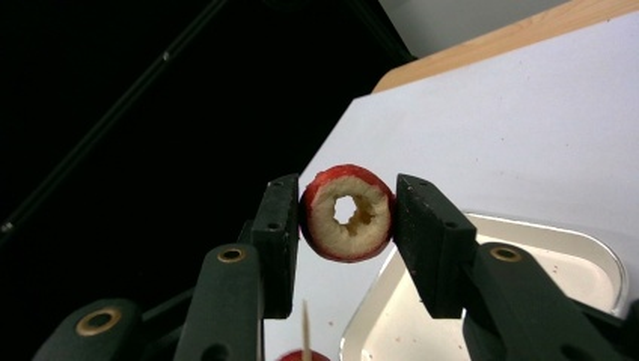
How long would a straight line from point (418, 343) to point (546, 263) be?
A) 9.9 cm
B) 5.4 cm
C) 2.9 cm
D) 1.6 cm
A
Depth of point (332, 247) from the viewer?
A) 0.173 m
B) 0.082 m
B
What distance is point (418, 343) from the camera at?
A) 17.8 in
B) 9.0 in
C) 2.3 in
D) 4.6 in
B
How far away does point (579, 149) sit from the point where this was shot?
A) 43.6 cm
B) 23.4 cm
B
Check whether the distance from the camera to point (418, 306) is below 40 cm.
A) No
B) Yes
B
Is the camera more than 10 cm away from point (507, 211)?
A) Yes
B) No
A
